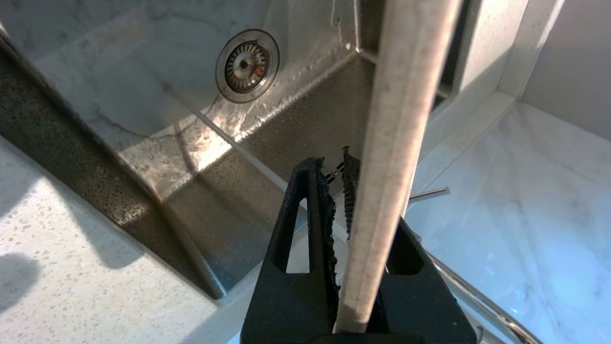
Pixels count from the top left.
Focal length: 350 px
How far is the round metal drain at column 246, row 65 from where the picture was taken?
roughly 53.1 cm
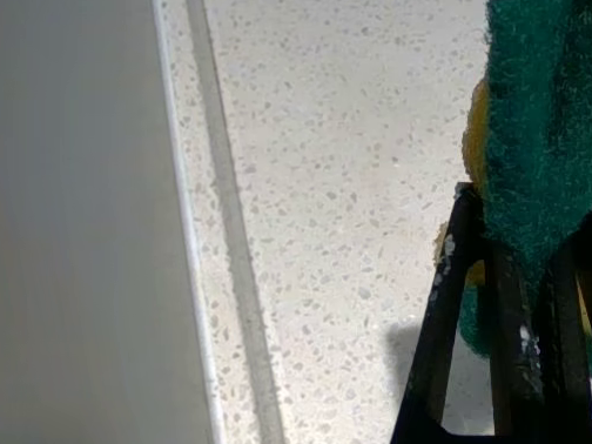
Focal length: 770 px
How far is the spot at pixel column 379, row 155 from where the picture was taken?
roughly 36.3 cm
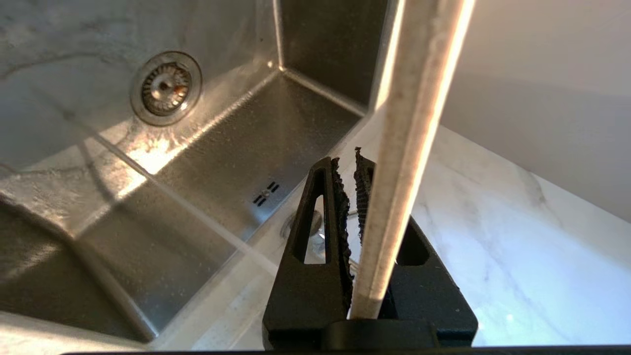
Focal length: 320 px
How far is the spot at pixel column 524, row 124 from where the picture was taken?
roughly 60.3 cm
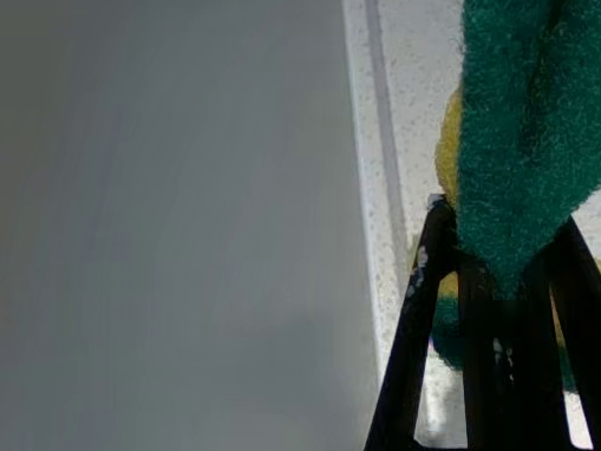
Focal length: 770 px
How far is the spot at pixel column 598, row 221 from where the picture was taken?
roughly 42.1 cm
